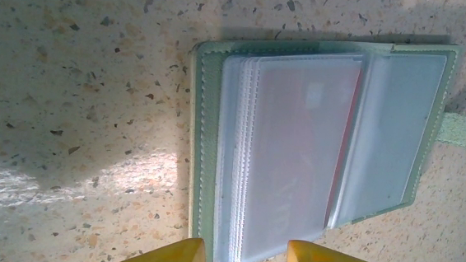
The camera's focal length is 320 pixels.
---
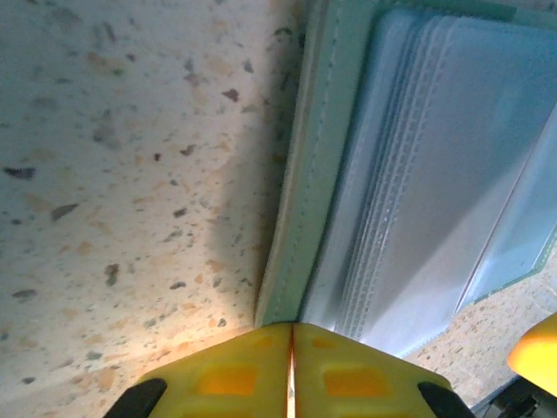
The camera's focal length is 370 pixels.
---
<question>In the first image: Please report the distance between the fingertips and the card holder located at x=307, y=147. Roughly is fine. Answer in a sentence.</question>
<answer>The card holder located at x=307, y=147 lies roughly 0.06 metres from the fingertips.</answer>
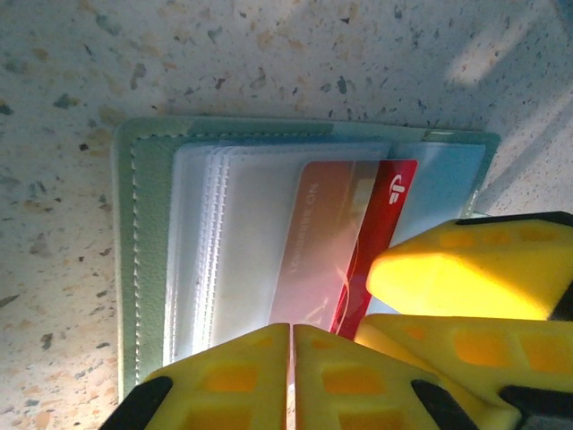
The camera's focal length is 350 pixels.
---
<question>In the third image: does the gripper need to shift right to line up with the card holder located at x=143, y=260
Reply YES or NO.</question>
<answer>NO</answer>
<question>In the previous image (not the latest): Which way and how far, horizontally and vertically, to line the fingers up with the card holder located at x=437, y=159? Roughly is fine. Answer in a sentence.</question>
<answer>The sideways and vertical offset from the gripper's axis to the card holder located at x=437, y=159 is 0.03 metres to the right and 0.05 metres up.</answer>
